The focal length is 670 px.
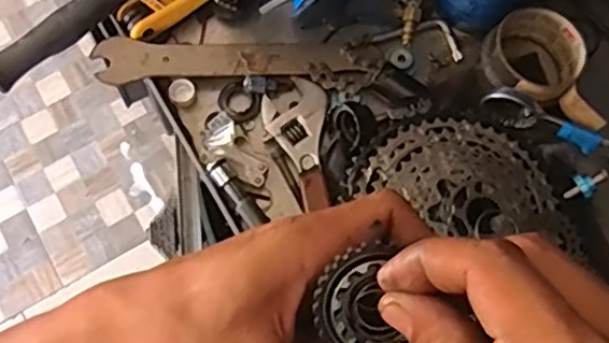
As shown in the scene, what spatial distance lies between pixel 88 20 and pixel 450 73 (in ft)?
1.107

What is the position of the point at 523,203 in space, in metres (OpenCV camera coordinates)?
(0.184, 0.027, 0.559)

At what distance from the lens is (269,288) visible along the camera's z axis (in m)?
0.255

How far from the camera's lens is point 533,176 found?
0.579 meters

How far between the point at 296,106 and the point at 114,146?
38.59 inches

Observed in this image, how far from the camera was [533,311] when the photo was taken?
0.598 ft

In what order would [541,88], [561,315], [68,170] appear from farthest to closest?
[68,170], [541,88], [561,315]

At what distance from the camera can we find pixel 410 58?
0.624 m

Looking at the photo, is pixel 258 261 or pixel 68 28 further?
pixel 68 28

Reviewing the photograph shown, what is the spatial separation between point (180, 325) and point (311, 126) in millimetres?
359

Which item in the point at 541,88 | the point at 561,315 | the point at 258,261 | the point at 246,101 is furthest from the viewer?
the point at 246,101

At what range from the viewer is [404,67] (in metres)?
0.623

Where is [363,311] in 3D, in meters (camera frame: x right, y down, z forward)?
(0.022, 0.053, 0.253)

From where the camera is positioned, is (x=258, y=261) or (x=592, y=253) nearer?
(x=258, y=261)

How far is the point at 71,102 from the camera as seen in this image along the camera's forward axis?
1.524m

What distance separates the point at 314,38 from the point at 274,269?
0.413 metres

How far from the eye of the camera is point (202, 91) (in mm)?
624

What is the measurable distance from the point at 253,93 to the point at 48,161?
3.348 ft

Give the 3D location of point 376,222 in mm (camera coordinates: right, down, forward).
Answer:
(29, 20, 270)

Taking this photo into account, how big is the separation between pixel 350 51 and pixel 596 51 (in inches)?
9.29

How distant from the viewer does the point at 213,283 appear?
0.261 meters

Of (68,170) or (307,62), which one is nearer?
(307,62)

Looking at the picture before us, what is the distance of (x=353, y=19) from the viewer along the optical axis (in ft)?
2.095
